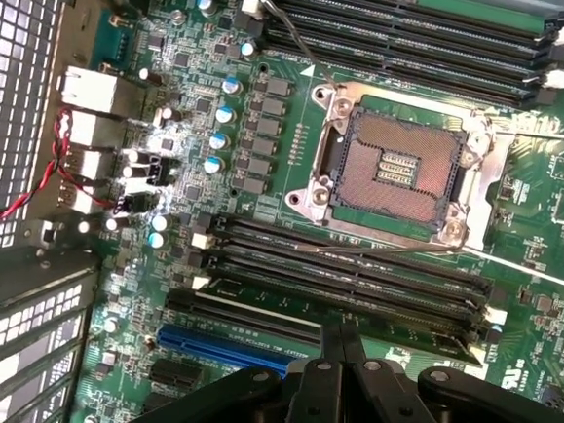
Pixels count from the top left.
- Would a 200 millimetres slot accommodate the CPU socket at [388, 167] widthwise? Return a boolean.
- True
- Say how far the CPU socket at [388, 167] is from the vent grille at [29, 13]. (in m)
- 0.169 metres.
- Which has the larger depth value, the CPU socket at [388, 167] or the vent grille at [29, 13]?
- The CPU socket.
